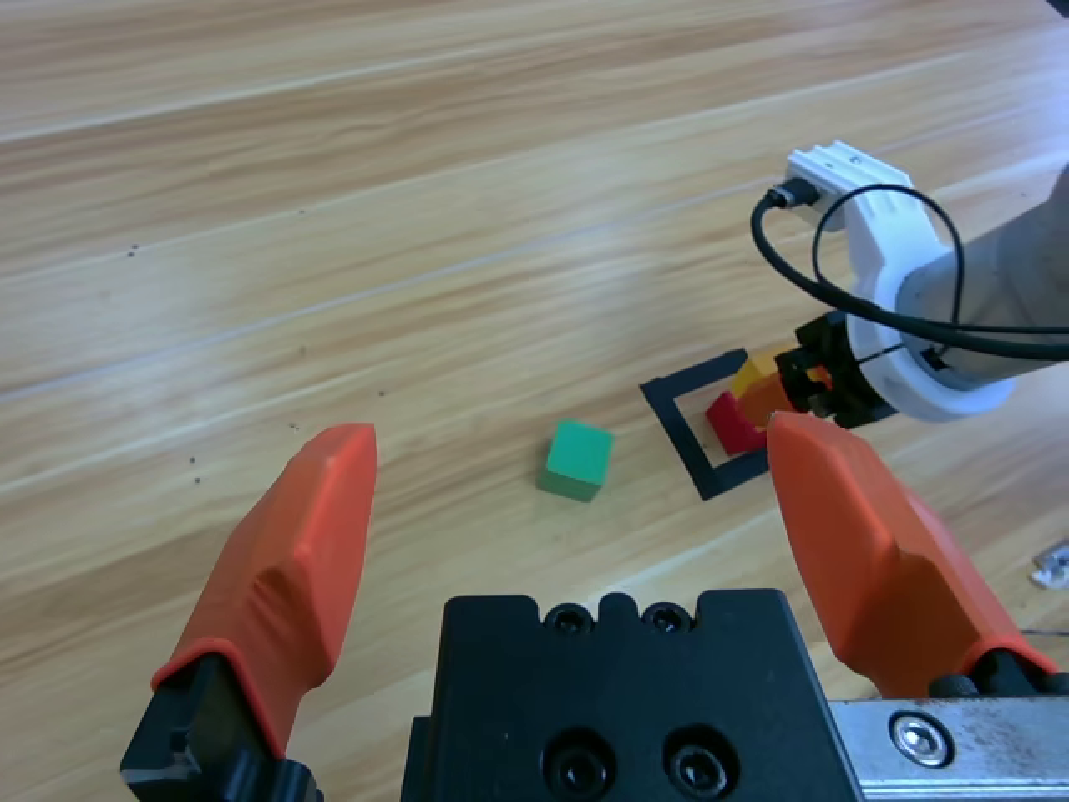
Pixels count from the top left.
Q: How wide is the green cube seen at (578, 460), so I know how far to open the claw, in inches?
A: 1.6 in
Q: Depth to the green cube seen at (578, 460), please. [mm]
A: 446 mm
